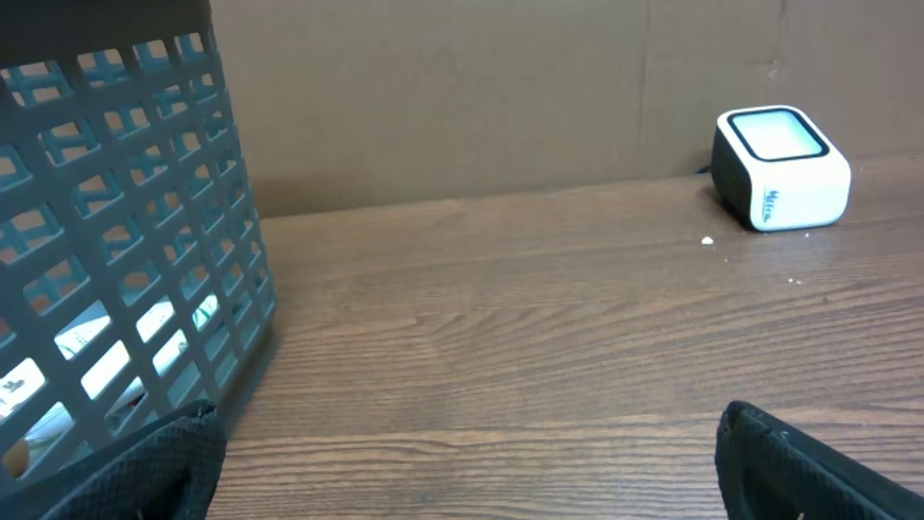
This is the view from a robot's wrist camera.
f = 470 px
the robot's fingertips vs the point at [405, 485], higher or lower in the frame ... higher
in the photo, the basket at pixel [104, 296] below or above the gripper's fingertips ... above
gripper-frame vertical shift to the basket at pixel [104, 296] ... 3.4 cm down
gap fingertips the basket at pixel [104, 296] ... 19.7 cm
